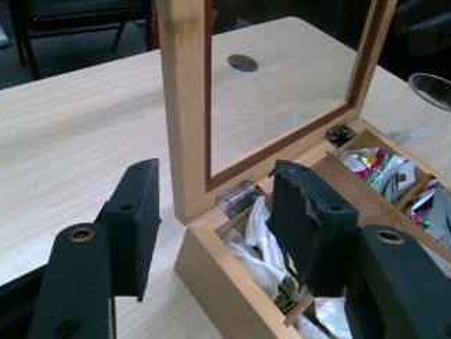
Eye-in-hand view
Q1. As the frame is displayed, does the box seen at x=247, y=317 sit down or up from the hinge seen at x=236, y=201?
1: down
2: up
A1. 1

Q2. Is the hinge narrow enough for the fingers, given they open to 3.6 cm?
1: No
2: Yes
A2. 2

